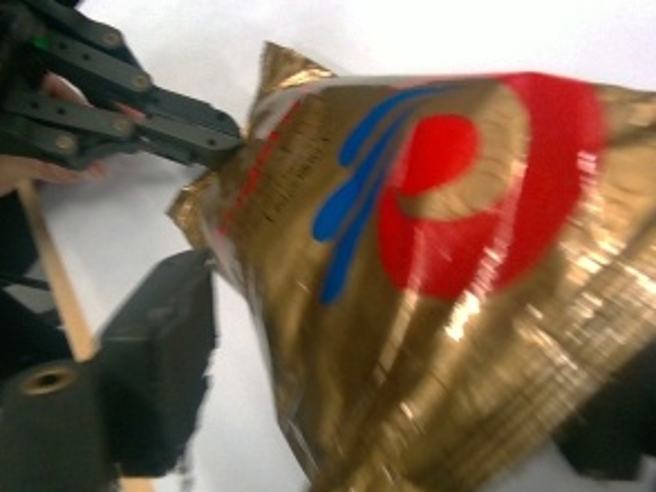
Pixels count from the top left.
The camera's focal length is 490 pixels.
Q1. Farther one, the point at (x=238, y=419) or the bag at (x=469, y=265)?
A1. The farther one is the point at (x=238, y=419).

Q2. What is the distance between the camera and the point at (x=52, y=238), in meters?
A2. That's 0.275 meters.

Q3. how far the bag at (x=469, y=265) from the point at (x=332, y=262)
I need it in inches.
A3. Estimated: 1.1 inches.

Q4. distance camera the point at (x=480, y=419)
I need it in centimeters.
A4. Close to 6.1 centimeters.

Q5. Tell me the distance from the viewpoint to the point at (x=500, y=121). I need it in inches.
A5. 2.8 inches, roughly.

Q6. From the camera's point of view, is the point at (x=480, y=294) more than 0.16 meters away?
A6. no

